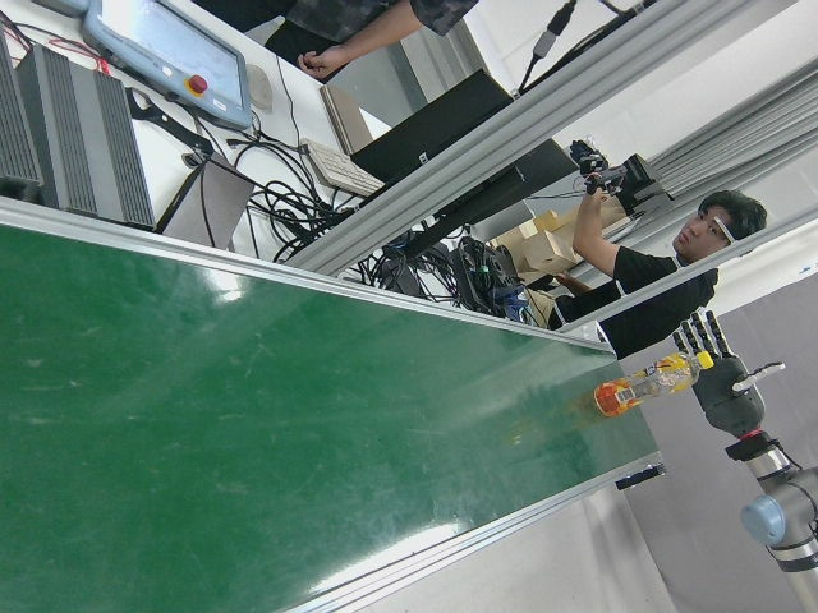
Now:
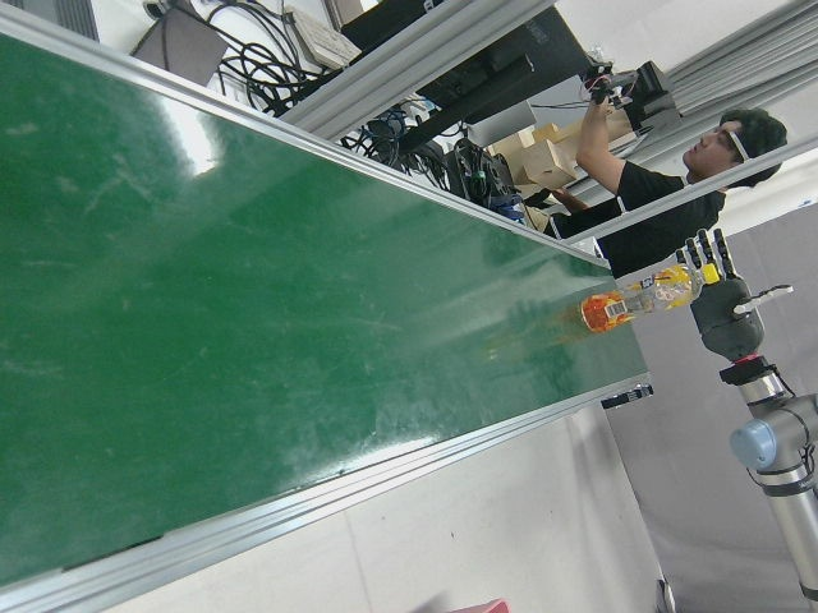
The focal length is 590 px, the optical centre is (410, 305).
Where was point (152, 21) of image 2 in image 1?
[190, 169]
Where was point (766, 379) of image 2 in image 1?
[771, 454]
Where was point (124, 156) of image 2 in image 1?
[190, 326]
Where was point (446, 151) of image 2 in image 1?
[451, 249]
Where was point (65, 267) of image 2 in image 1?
[153, 422]
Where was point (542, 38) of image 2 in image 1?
[529, 152]
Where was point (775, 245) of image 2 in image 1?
[769, 321]
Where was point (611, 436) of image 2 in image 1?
[631, 516]
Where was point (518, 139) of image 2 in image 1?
[518, 232]
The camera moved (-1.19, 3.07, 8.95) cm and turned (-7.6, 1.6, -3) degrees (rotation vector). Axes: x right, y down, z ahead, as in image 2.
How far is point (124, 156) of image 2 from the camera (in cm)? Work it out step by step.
In image 1: (190, 326)
Lens distortion: small
Corrected for the turn = (190, 326) rotated by (7.6, -1.6, 3) degrees = (171, 235)
Parallax in y = 235 - 156 = 79 px
Pixels from centre = 235 - 305 = -70 px
Depth = (focal length * move down - pixels from centre * move ahead) / parallax = (590 * 3.07 - (-70) * 8.95) / 79 = (1811.3 - (-626.5)) / 79 = 2437.8 / 79 = 30.9 cm
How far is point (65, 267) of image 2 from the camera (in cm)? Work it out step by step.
In image 1: (153, 422)
Lens distortion: small
Corrected for the turn = (153, 422) rotated by (7.6, -1.6, 3) degrees = (134, 329)
Parallax in x = 134 - 65 = 69 px
Pixels from centre = 134 - 410 = -276 px
Depth = (focal length * move right - pixels from centre * move ahead) / parallax = (590 * (-1.19) - (-276) * 8.95) / 69 = (-702.1 - (-2470.2)) / 69 = 1768.1 / 69 = 25.6 cm
